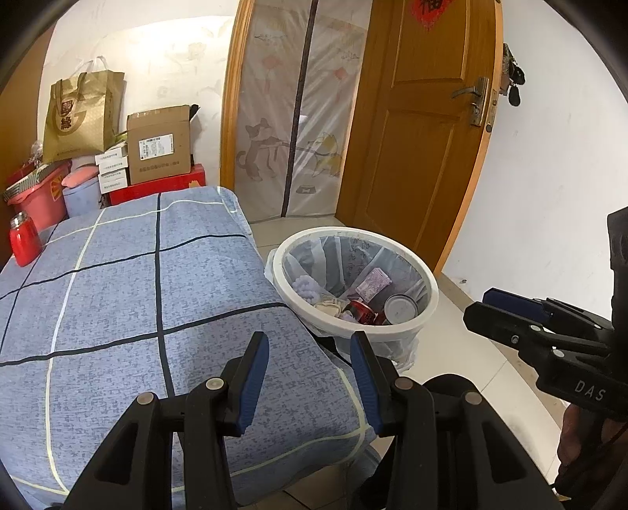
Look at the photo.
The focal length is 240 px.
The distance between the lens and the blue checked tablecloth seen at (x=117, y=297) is 22.7 centimeters.
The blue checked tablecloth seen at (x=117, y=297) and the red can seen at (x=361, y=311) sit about 34.0 centimeters from each other.
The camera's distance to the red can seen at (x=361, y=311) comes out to 35.2 centimeters.
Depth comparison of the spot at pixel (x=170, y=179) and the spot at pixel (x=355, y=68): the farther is the spot at pixel (x=355, y=68).
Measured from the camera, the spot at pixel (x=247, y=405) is 7.6 centimeters away.
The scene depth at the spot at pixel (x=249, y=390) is 8.1 centimeters.
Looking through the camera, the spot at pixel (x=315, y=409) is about 17.9 centimeters away.
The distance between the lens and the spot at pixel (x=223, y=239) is 35.2 centimeters.
